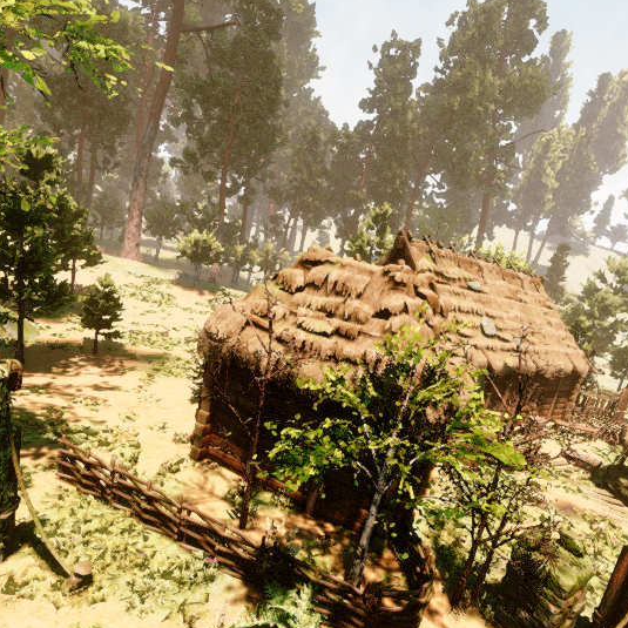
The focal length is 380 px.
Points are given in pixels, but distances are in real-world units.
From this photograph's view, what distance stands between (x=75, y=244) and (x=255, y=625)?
22.0 m

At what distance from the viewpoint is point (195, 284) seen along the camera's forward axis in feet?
119

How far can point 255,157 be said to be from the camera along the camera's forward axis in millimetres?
43828

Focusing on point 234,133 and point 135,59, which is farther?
point 135,59

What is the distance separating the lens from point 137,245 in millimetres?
40170

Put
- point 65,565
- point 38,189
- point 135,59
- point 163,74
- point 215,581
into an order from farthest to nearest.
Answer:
point 135,59 > point 163,74 > point 38,189 > point 215,581 > point 65,565

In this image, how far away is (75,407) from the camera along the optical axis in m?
12.9

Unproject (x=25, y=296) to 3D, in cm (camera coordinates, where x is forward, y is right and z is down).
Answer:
(1347, -980, -56)

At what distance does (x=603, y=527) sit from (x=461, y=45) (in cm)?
6050

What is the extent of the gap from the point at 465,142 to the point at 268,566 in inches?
2273

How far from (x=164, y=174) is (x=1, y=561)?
67.1 metres

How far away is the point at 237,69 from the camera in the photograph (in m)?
43.0

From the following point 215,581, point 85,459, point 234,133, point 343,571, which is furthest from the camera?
point 234,133

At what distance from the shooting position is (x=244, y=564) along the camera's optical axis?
6941 mm

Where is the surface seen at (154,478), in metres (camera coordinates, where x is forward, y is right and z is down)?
(9.95, -4.16, 4.35)

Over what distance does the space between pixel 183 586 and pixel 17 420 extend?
26.2 ft

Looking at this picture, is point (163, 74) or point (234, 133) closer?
point (163, 74)

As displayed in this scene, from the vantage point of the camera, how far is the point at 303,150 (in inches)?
2156

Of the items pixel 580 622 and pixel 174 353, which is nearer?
pixel 580 622

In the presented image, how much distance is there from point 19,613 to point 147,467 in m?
4.55

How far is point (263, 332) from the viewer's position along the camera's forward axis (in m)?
9.66

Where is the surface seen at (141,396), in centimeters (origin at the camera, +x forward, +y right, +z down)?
(1461, -653, 317)

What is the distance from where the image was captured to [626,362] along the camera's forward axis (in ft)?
106
